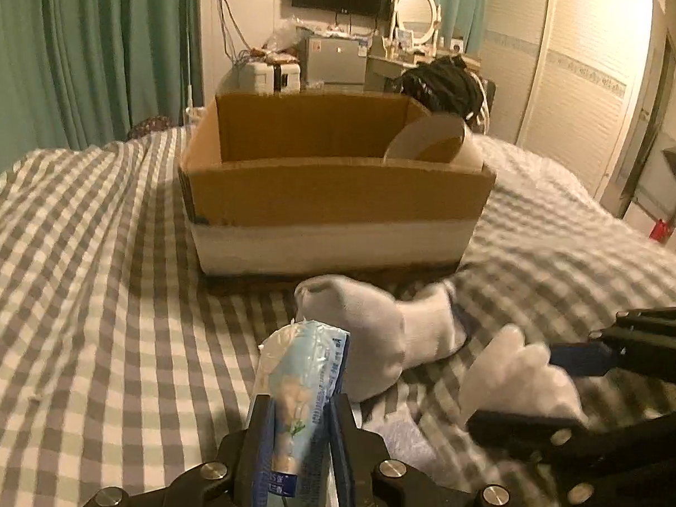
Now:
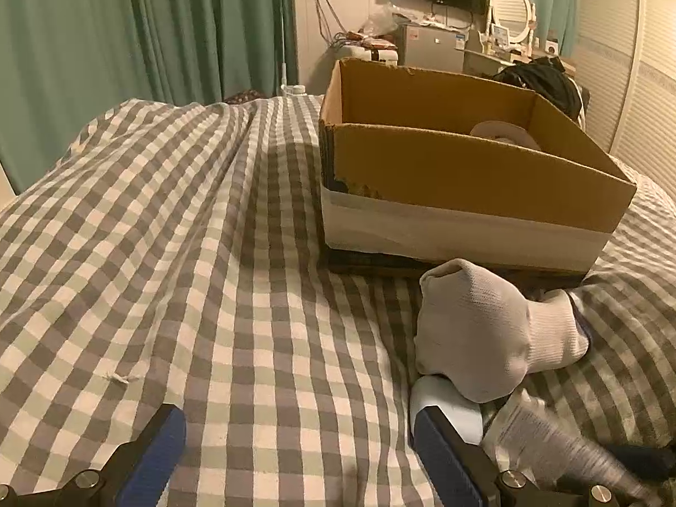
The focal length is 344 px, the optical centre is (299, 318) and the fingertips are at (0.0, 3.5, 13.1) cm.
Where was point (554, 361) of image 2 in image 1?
[430, 357]
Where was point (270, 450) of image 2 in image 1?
[156, 446]
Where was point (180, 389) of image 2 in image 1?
[82, 403]
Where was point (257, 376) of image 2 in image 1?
[143, 389]
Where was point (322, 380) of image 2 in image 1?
[199, 387]
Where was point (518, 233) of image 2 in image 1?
[379, 238]
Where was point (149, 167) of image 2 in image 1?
[49, 218]
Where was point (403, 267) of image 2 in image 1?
[277, 282]
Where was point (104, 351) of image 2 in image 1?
[24, 381]
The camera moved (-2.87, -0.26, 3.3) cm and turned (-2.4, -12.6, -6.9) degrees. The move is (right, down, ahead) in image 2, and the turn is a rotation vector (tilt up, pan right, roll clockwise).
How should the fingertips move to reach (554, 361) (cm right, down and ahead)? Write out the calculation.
Match in image 1: (430, 357)
Lens distortion: too large to triangulate
Depth ~ 17.4 cm
Right of the camera ~ 16.2 cm
Down from the camera ~ 2.7 cm
From the fingertips = (right, down, depth) - fingertips = (16.2, 2.7, 17.4) - (0.0, 3.5, 13.1) = (16.2, -0.8, 4.3) cm
Between the fingers? no
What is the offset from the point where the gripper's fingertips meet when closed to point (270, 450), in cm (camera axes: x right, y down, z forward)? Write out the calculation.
Match in image 1: (156, 446)
Lens distortion: too large to triangulate
Depth ~ 11.9 cm
Right of the camera ~ -1.1 cm
Down from the camera ~ 4.8 cm
From the fingertips = (right, down, depth) - fingertips = (-1.1, 4.8, 11.9) - (0.0, 3.5, 13.1) = (-1.1, 1.3, -1.2) cm
Between the fingers? yes
